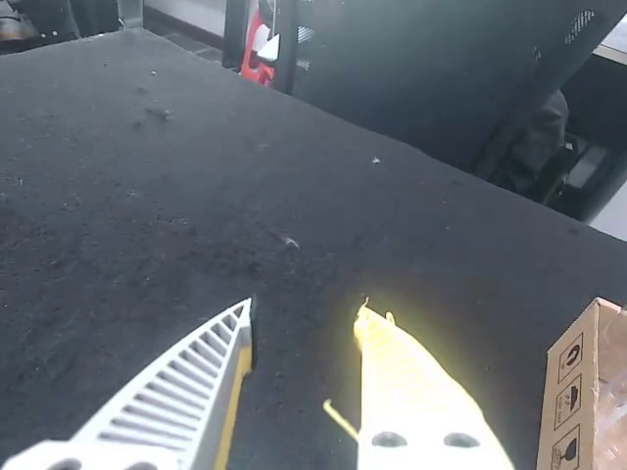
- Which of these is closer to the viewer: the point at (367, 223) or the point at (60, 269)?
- The point at (60, 269)
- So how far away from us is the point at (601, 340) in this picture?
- 24.7cm
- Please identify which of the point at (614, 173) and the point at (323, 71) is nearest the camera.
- The point at (323, 71)
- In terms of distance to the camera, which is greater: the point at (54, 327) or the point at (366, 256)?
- The point at (366, 256)
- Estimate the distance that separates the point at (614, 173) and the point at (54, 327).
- 191.7cm
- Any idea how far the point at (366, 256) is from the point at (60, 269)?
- 19.8cm
